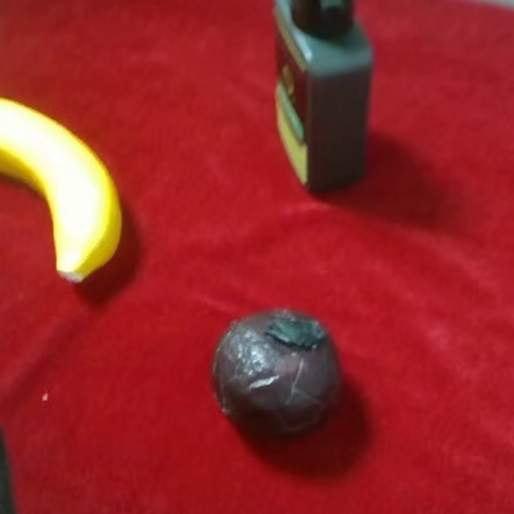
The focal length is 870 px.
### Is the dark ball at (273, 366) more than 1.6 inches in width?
yes

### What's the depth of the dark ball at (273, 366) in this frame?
About 14.6 inches.

